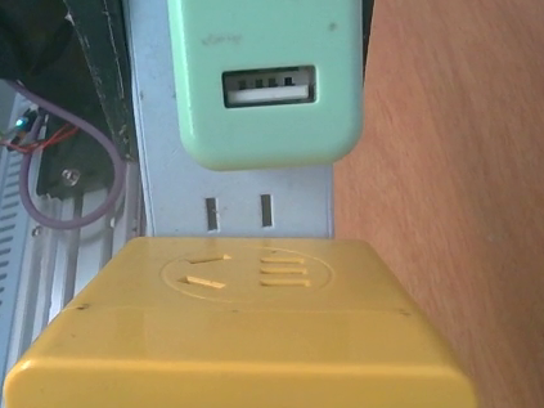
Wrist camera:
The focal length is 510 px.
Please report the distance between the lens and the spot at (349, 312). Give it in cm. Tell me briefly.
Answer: Roughly 7.6 centimetres.
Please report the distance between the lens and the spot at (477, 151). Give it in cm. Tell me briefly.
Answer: Roughly 31.7 centimetres.
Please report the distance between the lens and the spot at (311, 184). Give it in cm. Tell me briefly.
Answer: Roughly 11.3 centimetres.
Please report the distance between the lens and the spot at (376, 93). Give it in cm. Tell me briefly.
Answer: Roughly 36.2 centimetres.
